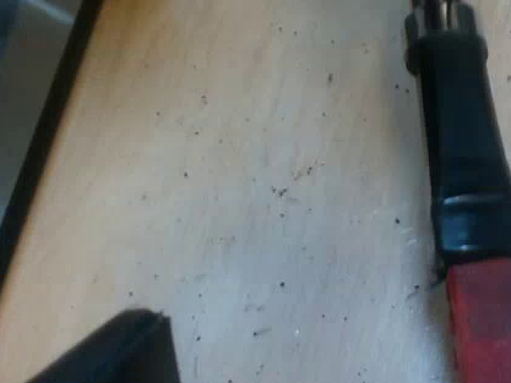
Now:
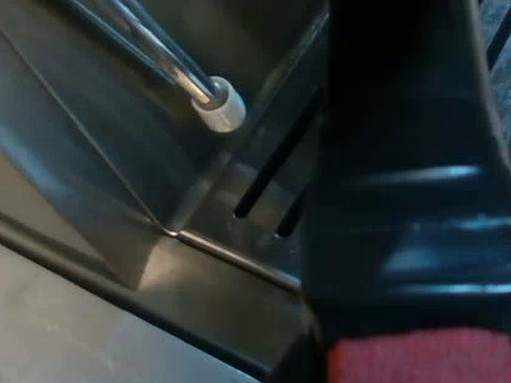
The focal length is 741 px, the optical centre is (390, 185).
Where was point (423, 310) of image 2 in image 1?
moved
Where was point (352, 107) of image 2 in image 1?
moved
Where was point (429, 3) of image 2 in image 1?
moved
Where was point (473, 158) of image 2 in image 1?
moved
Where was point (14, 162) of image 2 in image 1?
out of view
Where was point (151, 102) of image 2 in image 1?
out of view
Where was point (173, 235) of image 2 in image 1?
out of view
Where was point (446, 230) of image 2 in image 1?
moved
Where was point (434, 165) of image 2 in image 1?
moved
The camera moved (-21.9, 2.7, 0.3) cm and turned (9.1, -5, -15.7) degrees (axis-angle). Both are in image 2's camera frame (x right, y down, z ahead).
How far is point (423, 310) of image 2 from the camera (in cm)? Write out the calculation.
Match in image 1: it moved, so can't triangulate
Depth ≈ 8.6 cm
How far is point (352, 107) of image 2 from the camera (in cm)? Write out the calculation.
Match in image 1: it moved, so can't triangulate
Depth ≈ 9.6 cm
